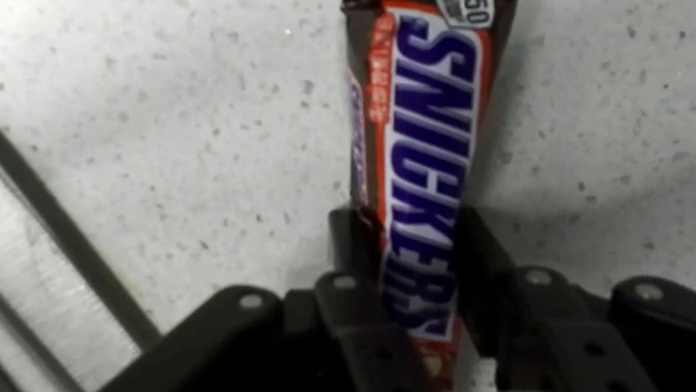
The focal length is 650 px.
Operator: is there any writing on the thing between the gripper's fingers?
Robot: yes, there's big lettering printed on it.
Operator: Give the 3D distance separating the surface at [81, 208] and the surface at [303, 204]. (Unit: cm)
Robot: 6.0
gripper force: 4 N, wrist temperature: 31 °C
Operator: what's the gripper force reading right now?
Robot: the gripper force is reading 4 N.
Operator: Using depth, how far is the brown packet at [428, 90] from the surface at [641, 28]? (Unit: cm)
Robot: 6.0
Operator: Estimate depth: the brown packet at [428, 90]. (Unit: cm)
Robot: 13.7
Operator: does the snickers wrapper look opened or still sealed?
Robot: looks still sealed
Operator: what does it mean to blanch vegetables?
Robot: boil briefly, then chill in ice water
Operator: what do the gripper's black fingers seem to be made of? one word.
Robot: plastic
